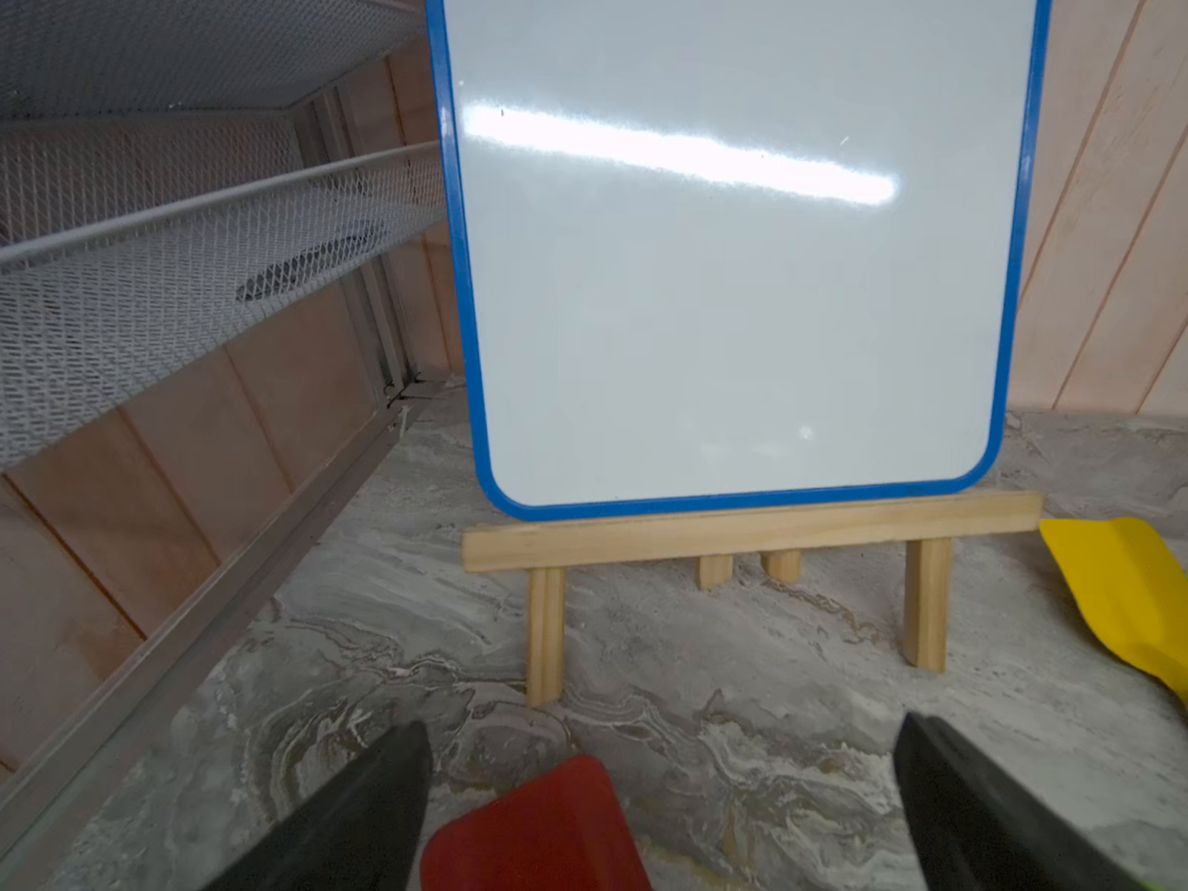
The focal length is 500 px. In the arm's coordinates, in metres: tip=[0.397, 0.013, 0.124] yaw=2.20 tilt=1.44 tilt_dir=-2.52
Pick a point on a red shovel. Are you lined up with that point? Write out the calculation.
Red shovel: at (538, 829)
Going straight down, the gripper lands: below the picture
Offset right in the picture ≈ -0.042 m
Offset up in the picture ≈ 0.027 m
Picture right, in the arm's axes = (cos(yaw), sin(yaw)) = (cos(2.20), sin(2.20)) = (-0.589, 0.808)
Picture up, in the arm's axes = (-sin(yaw), cos(yaw)) = (-0.808, -0.589)
Move = offset right · picture right + offset up · picture up = -0.042 · (-0.589, 0.808) + 0.027 · (-0.808, -0.589) = (0.003, -0.050) m
Target = tip + move = (0.397, 0.013) + (0.003, -0.050) = (0.400, -0.037) m
Distance to move = √(0.003² + (-0.050)²) = 0.050 m
Lined up (within 0.02 m)? 0.050 ≥ 0.02, so no
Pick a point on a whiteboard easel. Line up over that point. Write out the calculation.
Whiteboard easel: at (742, 532)
Going straight down, the gripper lands: below the picture
Offset right in the picture ≈ 0.030 m
Offset up in the picture ≈ 0.083 m
Picture right, in the arm's axes = (cos(yaw), sin(yaw)) = (cos(2.20), sin(2.20)) = (-0.589, 0.808)
Picture up, in the arm's axes = (-sin(yaw), cos(yaw)) = (-0.808, -0.589)
Move = offset right · picture right + offset up · picture up = 0.030 · (-0.589, 0.808) + 0.083 · (-0.808, -0.589) = (-0.085, -0.025) m
Target = tip + move = (0.397, 0.013) + (-0.085, -0.025) = (0.312, -0.012) m
Distance to move = √((-0.085)² + (-0.025)²) = 0.089 m
Already lined up (within 0.02 m)? 0.089 ≥ 0.02, so no
